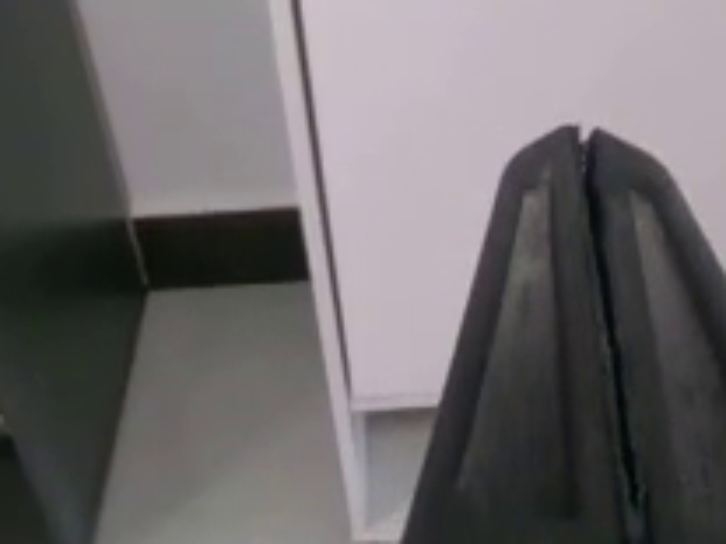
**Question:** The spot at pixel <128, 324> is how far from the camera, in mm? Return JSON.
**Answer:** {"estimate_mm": 932}

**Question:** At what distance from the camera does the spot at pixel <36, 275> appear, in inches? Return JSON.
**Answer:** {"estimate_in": 28.9}

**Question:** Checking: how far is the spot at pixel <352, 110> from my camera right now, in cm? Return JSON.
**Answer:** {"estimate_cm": 54.4}

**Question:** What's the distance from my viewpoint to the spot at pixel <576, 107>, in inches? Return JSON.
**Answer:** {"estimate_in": 21.5}

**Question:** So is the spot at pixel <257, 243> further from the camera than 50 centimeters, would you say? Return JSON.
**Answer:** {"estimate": true}

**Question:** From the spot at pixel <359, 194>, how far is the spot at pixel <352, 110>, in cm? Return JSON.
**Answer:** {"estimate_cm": 5.1}

